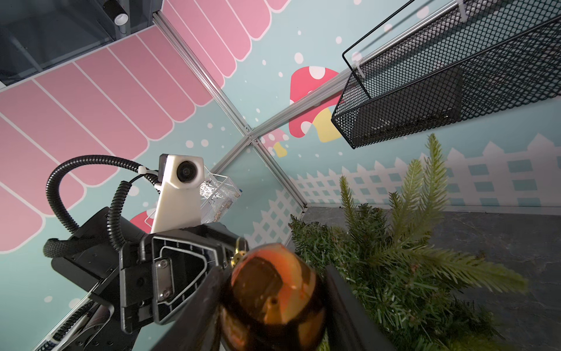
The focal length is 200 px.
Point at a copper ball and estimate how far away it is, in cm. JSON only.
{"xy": [271, 306], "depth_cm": 7.3}
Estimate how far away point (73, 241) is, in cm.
20.0
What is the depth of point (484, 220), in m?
0.454
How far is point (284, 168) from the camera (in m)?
0.953
